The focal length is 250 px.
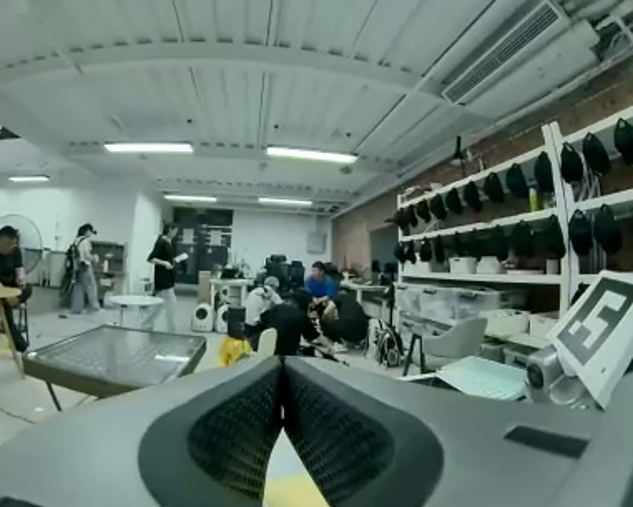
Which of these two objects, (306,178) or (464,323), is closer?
(464,323)

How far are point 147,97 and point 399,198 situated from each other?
348.2 centimetres

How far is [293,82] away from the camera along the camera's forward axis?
2.300m

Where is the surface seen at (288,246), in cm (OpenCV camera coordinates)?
(-56.5, -13.2, 502.4)

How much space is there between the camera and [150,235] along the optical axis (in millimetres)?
4170

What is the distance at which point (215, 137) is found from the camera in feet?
11.153

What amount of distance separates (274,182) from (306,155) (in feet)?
5.381

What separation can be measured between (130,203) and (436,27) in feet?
15.878

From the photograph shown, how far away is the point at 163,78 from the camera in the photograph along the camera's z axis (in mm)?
1983

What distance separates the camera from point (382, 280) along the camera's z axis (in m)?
4.308

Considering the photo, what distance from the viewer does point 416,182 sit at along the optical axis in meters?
3.992

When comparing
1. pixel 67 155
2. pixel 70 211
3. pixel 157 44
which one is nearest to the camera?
pixel 157 44

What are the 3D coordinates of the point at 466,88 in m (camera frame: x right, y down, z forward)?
(1.446, -1.485, 1.937)

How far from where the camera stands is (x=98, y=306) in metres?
3.456

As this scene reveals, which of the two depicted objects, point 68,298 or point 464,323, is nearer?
point 464,323

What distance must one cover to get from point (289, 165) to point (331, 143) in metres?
0.897

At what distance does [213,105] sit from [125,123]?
1.453m

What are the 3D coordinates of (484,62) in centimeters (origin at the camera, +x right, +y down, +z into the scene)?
(147.4, -154.8, 161.4)

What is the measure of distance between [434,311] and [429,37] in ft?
8.486

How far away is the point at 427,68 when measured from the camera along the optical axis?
2066 mm

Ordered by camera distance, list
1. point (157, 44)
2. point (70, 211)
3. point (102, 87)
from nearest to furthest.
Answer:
point (157, 44) < point (102, 87) < point (70, 211)

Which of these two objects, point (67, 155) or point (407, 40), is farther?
point (67, 155)

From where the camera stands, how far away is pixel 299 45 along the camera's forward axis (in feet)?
5.924
